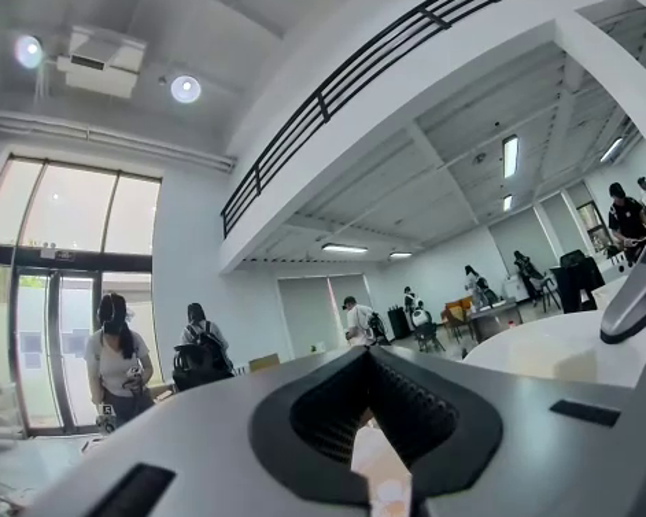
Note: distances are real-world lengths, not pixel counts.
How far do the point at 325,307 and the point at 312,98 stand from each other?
4333mm

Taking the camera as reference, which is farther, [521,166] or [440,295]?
[440,295]

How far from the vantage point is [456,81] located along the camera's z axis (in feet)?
3.138

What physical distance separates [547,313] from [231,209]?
21.446 feet

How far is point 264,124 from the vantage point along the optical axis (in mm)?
3204

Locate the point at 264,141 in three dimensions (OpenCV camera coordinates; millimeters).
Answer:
(-1035, -1908, 3165)

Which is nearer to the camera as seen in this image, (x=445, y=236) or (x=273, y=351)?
(x=273, y=351)

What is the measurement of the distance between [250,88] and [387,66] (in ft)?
10.193

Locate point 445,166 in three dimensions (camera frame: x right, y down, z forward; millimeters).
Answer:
(1384, -1075, 1985)

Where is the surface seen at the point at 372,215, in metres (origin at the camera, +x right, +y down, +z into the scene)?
(0.825, -0.724, 3.375)

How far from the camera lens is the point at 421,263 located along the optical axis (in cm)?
550.8

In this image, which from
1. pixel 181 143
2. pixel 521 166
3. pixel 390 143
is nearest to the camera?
pixel 390 143

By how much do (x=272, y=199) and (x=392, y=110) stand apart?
160.5cm

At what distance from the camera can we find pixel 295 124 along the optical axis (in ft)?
8.074

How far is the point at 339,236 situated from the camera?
3.522m

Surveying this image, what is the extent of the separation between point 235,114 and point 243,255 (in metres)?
3.061

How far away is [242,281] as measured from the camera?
3.956 meters

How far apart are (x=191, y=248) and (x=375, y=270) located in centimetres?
513.9

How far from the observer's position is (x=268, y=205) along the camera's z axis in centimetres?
241.9

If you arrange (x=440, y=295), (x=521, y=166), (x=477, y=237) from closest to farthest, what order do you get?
(x=521, y=166)
(x=477, y=237)
(x=440, y=295)

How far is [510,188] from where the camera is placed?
330.3 cm

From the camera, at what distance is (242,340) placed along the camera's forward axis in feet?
11.558

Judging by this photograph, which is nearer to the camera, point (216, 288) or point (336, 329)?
point (216, 288)
